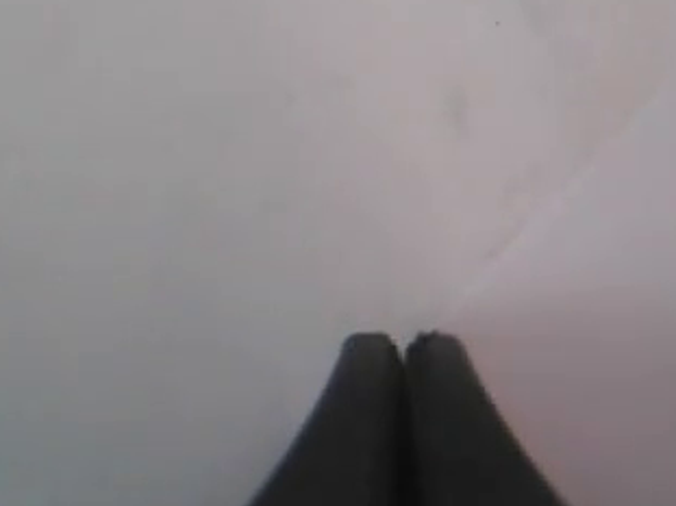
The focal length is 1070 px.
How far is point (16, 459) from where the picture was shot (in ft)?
0.378

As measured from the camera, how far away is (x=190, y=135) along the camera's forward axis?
130 millimetres

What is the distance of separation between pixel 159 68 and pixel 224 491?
0.050 m

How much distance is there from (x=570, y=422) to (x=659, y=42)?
6.7 centimetres

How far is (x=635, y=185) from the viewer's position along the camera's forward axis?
0.528ft

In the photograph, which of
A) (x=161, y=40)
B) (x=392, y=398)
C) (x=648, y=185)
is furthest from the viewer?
(x=648, y=185)

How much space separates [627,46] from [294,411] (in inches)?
3.26

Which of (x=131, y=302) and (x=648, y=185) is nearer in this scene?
(x=131, y=302)

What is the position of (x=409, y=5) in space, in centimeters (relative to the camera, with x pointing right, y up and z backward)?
(1.0, 3.6, -15.1)

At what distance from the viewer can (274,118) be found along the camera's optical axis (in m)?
0.136

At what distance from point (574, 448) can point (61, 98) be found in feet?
0.261

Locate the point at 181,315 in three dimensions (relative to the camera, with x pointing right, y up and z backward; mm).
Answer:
(-18, -7, -126)

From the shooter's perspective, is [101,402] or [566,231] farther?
[566,231]

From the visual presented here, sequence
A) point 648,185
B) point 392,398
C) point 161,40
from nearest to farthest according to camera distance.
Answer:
point 392,398 → point 161,40 → point 648,185

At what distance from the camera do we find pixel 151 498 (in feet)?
0.393

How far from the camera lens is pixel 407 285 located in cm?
14.0

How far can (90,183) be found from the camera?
12.3cm

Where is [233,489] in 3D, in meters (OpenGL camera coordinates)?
(-0.011, -0.026, -0.124)

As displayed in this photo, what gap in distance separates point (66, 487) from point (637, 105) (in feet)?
0.334

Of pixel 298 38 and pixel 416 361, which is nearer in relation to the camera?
pixel 416 361

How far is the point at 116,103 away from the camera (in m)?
0.127

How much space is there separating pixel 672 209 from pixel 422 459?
0.286 feet

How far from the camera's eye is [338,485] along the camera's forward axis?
8.7cm
